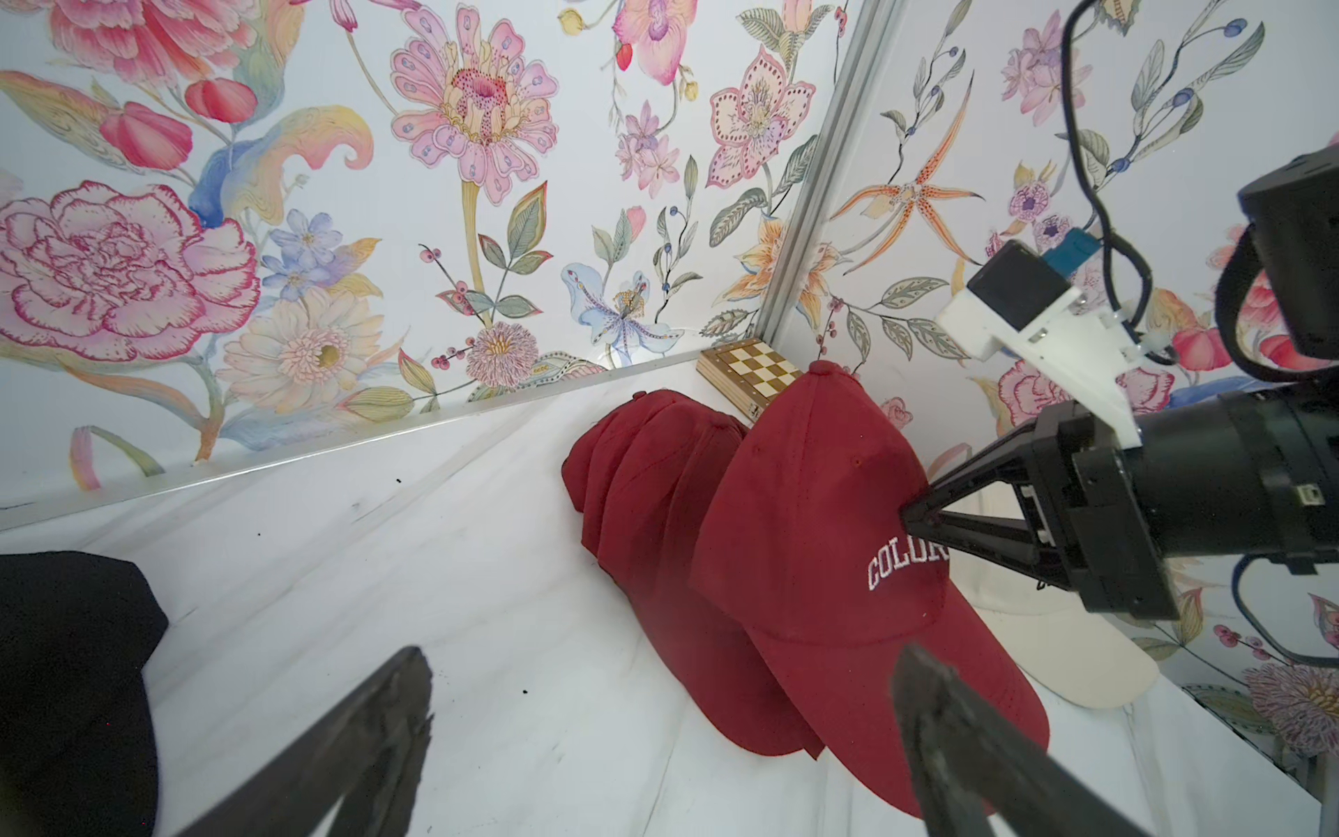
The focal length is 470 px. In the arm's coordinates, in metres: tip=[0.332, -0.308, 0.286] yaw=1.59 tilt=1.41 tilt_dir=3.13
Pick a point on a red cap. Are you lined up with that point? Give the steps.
Red cap: pixel (811, 565)
Where the gripper would land, going straight down: below the image
Offset right in the image ≈ 0.104 m
Offset up in the image ≈ 0.112 m
Image right, in the arm's axes = (cos(yaw), sin(yaw)) = (cos(1.59), sin(1.59)) = (-0.019, 1.000)
Image up, in the arm's axes = (-sin(yaw), cos(yaw)) = (-1.000, -0.019)
Move = offset right × image right + offset up × image up = 0.104 × (-0.019, 1.000) + 0.112 × (-1.000, -0.019) = (-0.114, 0.102) m
New position = tip + move = (0.332, -0.308) + (-0.114, 0.102) = (0.218, -0.206) m
Length of the move = √((-0.114)² + 0.102²) = 0.153 m
Lined up (within 0.02 m)? 0.153 ≥ 0.02, so no
